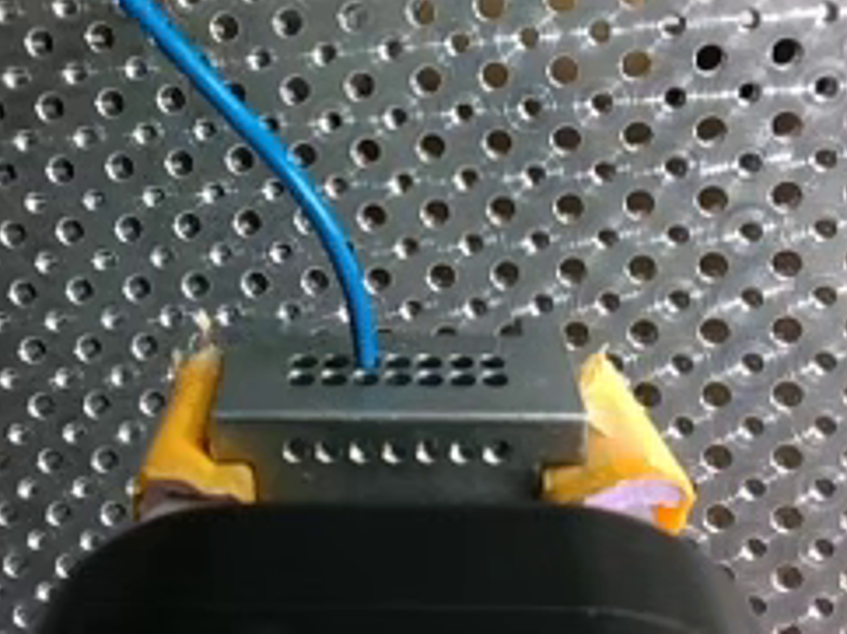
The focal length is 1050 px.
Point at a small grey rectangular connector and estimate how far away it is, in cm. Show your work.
Pixel: (446, 425)
Endpoints: (215, 416), (582, 416)
Size in the image = 582 - 215 = 367 px
Real size ~ 4.3 cm
Distance = focal length * real size / size in the image = 1050 * 4.3 / 367 = 12.3 cm
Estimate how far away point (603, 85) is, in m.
0.303
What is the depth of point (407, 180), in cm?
32.4
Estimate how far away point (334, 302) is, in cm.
33.3
